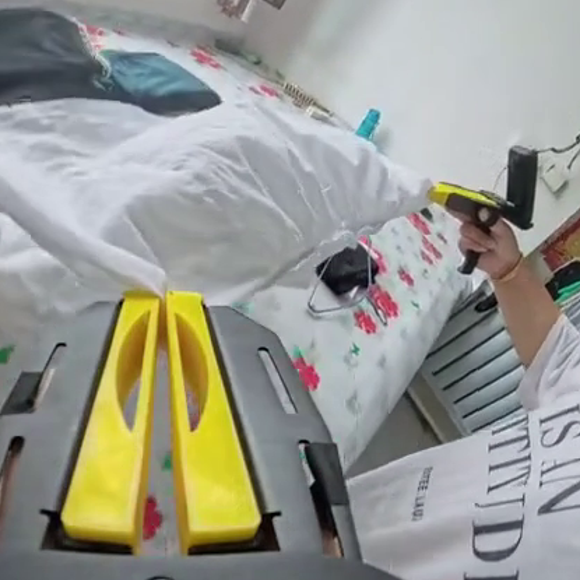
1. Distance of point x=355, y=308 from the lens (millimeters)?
About 1011 mm from the camera.
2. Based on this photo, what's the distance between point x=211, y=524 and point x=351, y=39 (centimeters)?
About 224.7 cm, straight-line.
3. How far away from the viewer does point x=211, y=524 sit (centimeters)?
Roughly 6.0 cm from the viewpoint.
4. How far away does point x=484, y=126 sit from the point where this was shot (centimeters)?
About 168.9 cm.
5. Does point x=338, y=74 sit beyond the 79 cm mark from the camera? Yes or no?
yes
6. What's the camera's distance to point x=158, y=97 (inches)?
About 23.7 in from the camera.
